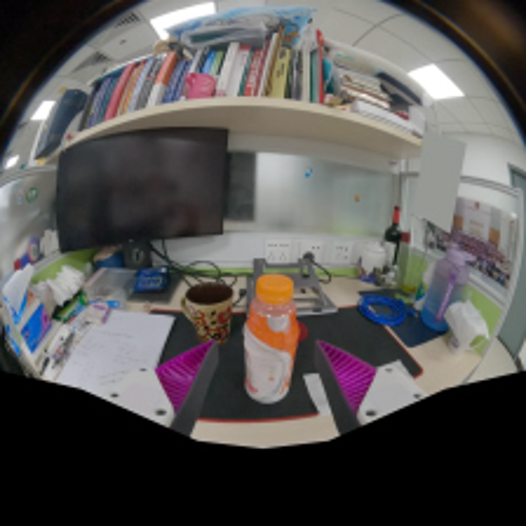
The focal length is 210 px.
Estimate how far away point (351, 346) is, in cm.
37.4
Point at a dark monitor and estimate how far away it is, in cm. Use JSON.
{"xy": [144, 184], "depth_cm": 45.6}
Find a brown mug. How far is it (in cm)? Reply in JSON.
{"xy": [210, 306], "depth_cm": 32.4}
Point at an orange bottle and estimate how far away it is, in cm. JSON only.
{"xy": [271, 329], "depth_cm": 19.6}
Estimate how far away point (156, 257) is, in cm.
64.3
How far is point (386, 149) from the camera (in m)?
0.492
